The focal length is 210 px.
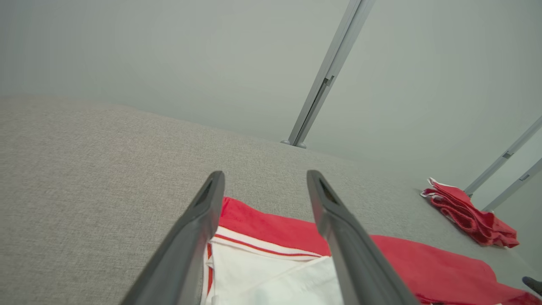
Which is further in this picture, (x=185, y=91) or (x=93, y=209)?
(x=185, y=91)

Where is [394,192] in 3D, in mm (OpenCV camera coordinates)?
(263, 67, 440)

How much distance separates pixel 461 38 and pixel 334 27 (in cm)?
44.6

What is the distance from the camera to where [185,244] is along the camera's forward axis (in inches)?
2.64

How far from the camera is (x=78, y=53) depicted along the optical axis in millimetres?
554

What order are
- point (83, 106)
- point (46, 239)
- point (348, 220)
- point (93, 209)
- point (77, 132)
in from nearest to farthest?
point (348, 220) → point (46, 239) → point (93, 209) → point (77, 132) → point (83, 106)

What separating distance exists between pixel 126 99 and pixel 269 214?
0.650 m

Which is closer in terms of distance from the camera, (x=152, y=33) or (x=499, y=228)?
(x=499, y=228)

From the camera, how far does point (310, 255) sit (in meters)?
0.218

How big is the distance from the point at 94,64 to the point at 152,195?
598 mm

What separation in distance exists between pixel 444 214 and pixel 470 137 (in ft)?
2.376

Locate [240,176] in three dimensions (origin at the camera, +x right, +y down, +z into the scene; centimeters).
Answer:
(-4.5, 2.2, 30.8)

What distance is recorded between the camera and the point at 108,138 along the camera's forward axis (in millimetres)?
290

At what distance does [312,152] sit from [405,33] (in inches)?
20.63

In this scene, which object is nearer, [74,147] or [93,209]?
[93,209]

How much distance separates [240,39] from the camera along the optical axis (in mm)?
589

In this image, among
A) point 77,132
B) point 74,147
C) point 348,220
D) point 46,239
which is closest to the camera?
point 348,220

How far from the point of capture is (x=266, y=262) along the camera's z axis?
0.647 ft

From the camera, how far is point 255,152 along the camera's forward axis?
0.393 m

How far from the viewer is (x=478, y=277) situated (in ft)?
0.878

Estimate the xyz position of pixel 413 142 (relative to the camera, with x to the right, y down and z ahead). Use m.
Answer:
(0.607, -0.082, 0.875)

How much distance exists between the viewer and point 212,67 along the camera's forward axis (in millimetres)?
623

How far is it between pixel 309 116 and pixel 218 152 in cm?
49.6
